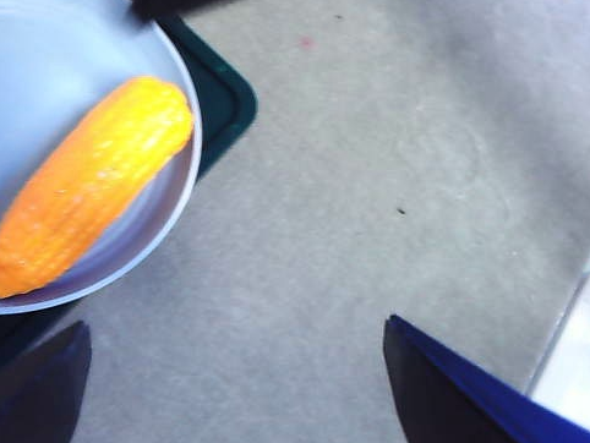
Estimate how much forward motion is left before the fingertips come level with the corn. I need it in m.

0.145

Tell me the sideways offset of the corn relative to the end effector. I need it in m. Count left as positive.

0.073

